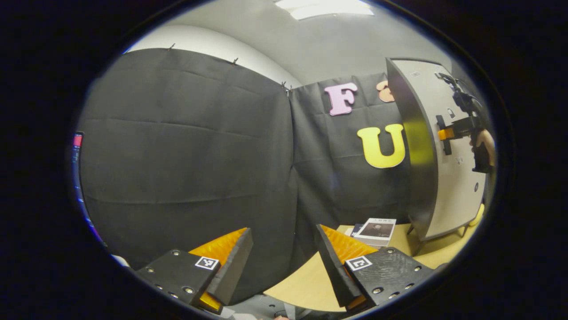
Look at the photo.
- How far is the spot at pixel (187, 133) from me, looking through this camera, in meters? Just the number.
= 0.545
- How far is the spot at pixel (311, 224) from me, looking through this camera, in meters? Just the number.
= 1.047
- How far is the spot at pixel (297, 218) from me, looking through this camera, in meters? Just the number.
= 1.088
